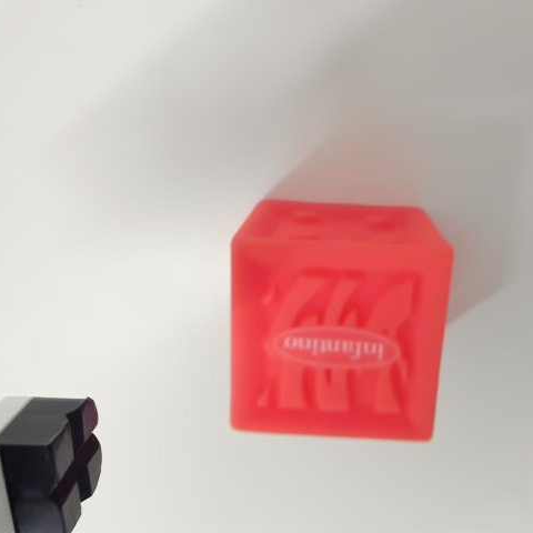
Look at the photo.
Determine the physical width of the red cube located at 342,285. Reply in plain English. To grasp the red cube located at 342,285, the gripper must open about 5.3 cm.
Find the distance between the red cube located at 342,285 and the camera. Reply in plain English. Relative to the camera, the red cube located at 342,285 sits at a depth of 13.8 cm.
